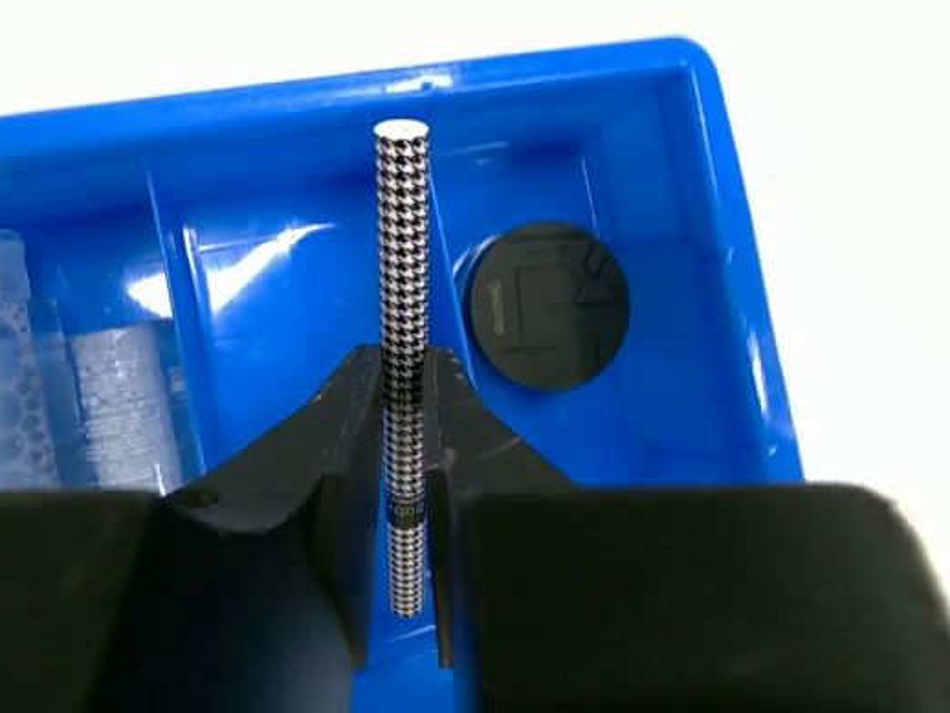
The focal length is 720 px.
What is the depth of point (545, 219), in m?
0.29
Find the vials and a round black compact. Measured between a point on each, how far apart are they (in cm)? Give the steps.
Vials: at (39, 374), depth ≈ 21.8 cm
Round black compact: at (549, 305), depth ≈ 25.8 cm
Gap in the image plane ≈ 16.4 cm
Depth gap = 25.8 - 21.8 = 4.0 cm
Total distance = sqrt(gap in the image plane^2 + depth gap^2) = sqrt(16.4^2 + 4.0^2) = 16.9 cm
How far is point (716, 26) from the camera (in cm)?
31.7
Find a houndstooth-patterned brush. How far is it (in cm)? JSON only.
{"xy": [402, 228], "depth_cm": 12.7}
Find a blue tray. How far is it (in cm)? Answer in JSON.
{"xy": [730, 228], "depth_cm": 21.9}
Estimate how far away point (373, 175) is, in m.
0.28
